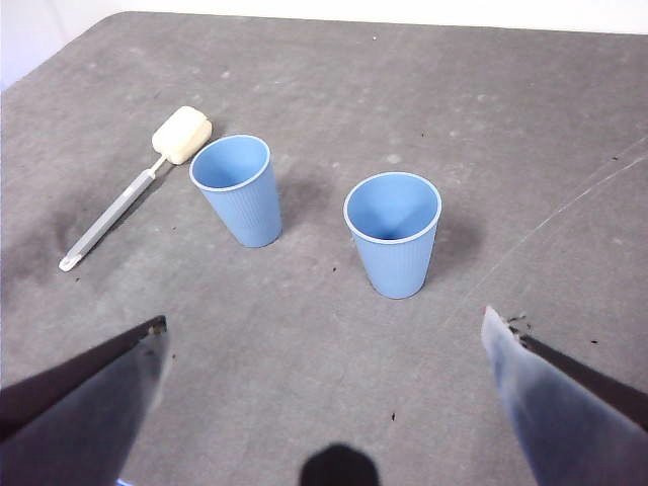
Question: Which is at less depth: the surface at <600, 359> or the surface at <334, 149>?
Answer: the surface at <600, 359>

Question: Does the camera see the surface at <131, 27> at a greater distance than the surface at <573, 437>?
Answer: yes

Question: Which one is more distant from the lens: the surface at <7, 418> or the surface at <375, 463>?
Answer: the surface at <375, 463>

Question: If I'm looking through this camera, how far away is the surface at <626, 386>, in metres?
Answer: 0.094 m

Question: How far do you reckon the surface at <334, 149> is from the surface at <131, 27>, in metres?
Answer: 0.620 m

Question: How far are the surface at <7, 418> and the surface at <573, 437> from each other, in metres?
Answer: 0.104 m

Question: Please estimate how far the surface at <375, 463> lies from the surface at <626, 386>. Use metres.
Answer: 0.308 m

